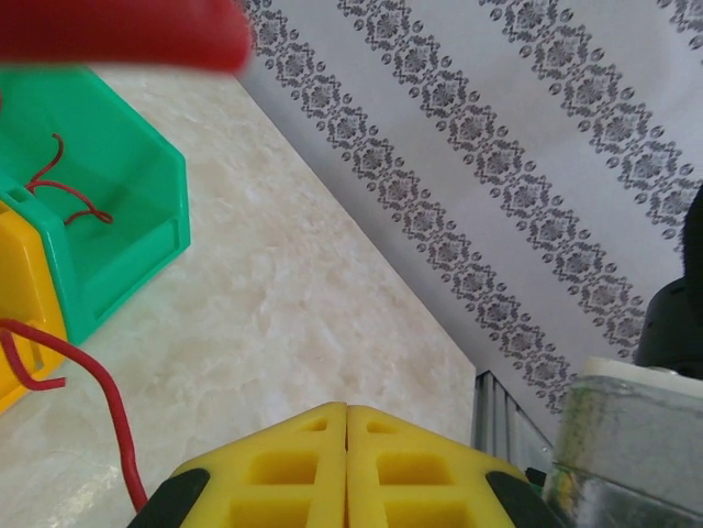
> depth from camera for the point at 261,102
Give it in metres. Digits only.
0.665
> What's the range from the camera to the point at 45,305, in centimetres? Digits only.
18.1
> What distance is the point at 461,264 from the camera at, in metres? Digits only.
0.644
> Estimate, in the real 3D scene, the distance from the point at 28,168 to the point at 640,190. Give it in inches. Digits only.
25.2
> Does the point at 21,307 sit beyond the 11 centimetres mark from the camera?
Yes.
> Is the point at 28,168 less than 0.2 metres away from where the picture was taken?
No.
